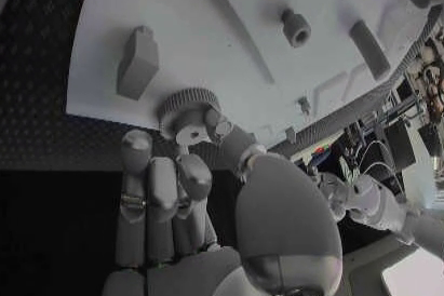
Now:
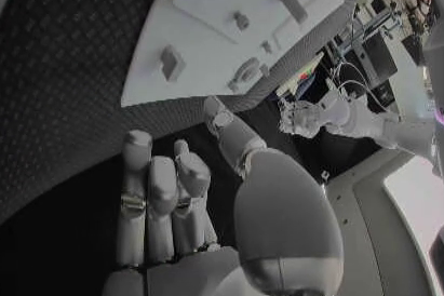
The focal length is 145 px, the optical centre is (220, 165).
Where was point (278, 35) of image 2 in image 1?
[321, 94]
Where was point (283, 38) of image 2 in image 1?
[324, 101]
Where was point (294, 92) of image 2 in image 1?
[307, 162]
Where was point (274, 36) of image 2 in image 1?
[316, 94]
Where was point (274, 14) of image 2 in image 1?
[331, 60]
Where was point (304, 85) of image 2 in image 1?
[318, 158]
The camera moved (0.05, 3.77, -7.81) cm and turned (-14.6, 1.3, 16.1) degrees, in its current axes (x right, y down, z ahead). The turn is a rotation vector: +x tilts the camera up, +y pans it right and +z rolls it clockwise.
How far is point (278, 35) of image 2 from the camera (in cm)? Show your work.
Same point in image 1: (321, 94)
Lens distortion: too large to triangulate
Depth: about 21.6 cm
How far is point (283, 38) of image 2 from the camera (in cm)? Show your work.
Same point in image 1: (324, 101)
Lens distortion: too large to triangulate
Depth: about 24.1 cm
